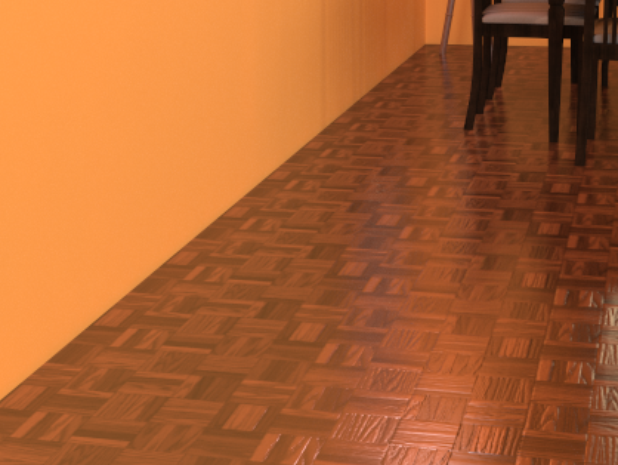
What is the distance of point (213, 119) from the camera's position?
3.44 metres

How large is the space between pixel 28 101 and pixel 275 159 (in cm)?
167

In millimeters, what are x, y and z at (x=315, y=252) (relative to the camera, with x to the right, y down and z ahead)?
(17, 47, 3207)

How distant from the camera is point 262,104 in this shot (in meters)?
3.86

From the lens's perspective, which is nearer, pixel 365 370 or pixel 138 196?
pixel 365 370

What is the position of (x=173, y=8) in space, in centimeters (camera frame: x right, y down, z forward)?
(-32, -53, 310)

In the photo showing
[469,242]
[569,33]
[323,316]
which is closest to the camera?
[323,316]

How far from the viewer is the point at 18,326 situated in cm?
244

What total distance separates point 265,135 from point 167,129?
2.68 ft

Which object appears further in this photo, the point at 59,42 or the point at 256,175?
the point at 256,175

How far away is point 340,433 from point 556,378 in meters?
0.46

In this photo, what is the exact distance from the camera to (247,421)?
2284 millimetres

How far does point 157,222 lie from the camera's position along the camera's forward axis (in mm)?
3091

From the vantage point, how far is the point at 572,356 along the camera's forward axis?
2535 mm

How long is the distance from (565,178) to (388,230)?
0.75 m

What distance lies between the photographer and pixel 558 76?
14.0 feet

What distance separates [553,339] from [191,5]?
125 centimetres

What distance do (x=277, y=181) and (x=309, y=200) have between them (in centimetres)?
25

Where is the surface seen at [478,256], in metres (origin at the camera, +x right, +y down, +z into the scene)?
(0.41, 0.06, 3.15)

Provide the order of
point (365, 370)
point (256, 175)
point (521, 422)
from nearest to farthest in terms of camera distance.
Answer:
point (521, 422), point (365, 370), point (256, 175)

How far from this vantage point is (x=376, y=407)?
2.33 m

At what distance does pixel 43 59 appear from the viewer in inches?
96.8

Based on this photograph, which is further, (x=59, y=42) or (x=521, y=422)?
(x=59, y=42)
